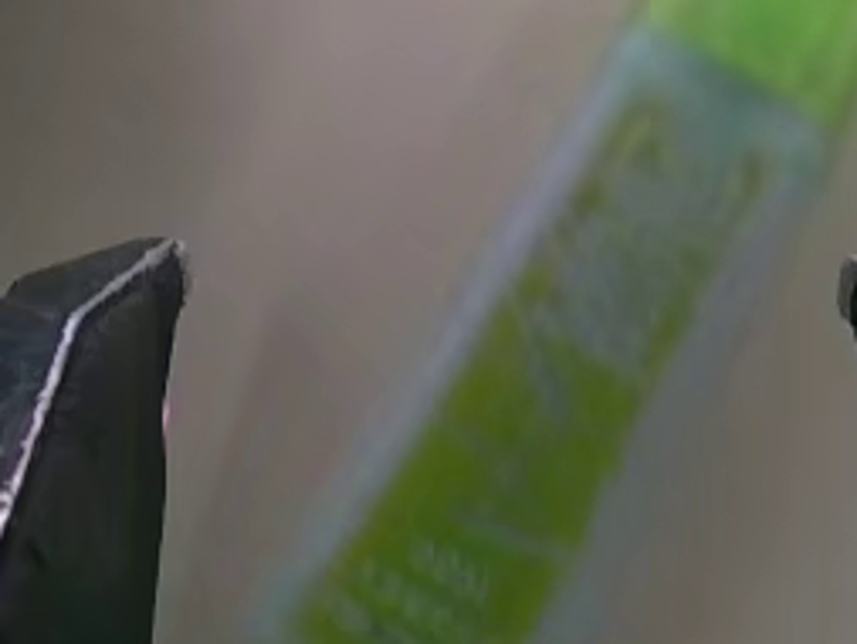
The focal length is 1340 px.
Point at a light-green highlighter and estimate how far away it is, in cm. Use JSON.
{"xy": [421, 625], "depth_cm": 10.5}
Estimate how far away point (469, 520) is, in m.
0.11
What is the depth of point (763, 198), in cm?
12.9
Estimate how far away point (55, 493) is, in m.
0.07
